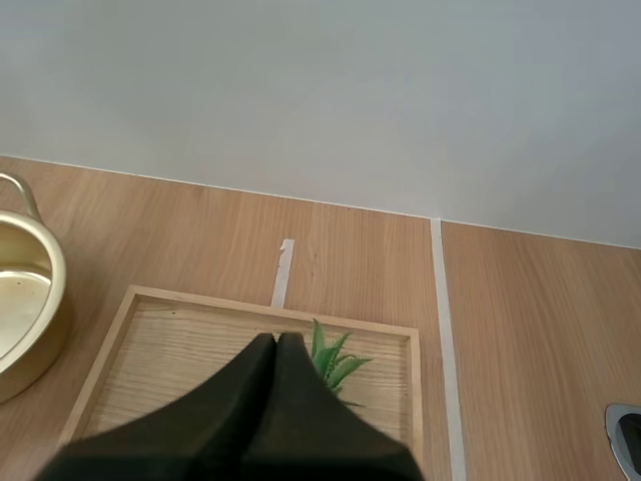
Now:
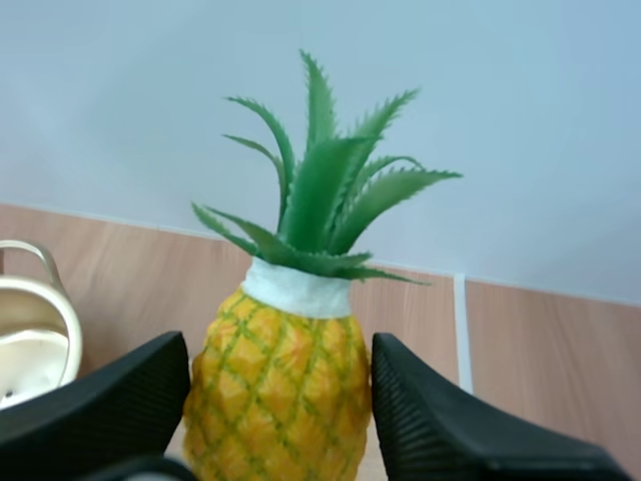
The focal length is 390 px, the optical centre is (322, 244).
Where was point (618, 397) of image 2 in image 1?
[580, 321]
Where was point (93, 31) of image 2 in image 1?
out of view
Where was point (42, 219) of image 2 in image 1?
[14, 166]
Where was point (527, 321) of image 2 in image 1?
[498, 257]
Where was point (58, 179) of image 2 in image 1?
[31, 120]
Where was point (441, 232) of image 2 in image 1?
[418, 169]
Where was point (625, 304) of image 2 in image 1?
[587, 242]
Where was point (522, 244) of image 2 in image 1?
[493, 179]
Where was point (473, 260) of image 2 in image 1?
[448, 199]
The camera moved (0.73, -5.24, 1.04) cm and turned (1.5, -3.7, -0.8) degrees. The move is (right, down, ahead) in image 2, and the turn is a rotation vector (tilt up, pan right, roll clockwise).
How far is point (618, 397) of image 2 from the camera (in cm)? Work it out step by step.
In image 1: (580, 321)
Lens distortion: small
With the camera's turn undone = (580, 321) rotated by (-1.5, 3.7, 0.8) degrees = (618, 340)
Disparity in y = 340 - 397 = -57 px
Pixels from centre = 340 - 244 = 96 px
Depth = (focal length * move down - pixels from centre * move ahead) / disparity = (390 * (-5.24) - 96 * 1.04) / (-57) = (-2043.6 - 99.84) / (-57) = -2143.44 / (-57) = 37.6 cm
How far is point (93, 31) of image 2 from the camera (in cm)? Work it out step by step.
In image 1: out of view, so can't triangulate
Depth by eye ~ 25.3 cm
